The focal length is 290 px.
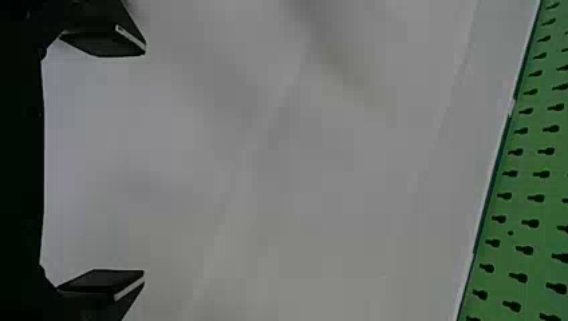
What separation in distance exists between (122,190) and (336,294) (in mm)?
282

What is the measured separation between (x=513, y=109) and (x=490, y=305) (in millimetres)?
379

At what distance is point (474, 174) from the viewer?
506 millimetres

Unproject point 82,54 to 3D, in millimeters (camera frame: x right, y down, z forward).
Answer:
(-183, -99, 258)

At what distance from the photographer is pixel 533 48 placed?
0.595 m

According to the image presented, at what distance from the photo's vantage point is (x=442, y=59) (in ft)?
1.565

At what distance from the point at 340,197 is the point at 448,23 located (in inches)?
14.33

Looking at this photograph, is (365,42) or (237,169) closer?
(237,169)

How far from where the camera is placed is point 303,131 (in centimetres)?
35.7

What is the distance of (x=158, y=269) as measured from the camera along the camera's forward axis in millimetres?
280

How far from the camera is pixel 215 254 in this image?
0.305 m

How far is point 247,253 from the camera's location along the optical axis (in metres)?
0.320

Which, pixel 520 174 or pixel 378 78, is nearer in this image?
pixel 378 78

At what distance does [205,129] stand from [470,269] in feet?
1.621

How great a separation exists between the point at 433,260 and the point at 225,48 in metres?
0.429

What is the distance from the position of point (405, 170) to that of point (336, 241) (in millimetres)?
154

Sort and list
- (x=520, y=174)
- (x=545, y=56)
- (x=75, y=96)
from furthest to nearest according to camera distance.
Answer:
(x=545, y=56), (x=520, y=174), (x=75, y=96)

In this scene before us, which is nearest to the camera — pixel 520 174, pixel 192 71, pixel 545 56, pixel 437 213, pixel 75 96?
pixel 75 96

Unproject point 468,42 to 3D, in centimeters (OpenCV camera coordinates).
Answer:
(32.5, -21.6, 50.9)

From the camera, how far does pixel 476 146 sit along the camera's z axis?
511 millimetres

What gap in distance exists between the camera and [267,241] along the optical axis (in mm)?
332

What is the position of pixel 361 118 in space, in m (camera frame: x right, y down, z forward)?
(0.104, -0.062, 0.397)

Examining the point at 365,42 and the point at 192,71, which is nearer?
the point at 192,71
